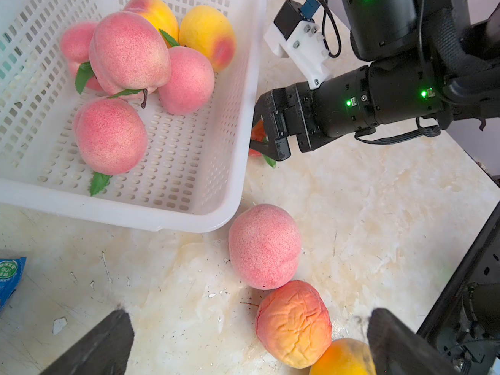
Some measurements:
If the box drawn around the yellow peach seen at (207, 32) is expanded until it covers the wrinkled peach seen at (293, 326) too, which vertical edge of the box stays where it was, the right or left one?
left
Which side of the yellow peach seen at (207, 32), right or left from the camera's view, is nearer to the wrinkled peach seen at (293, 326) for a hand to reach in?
right
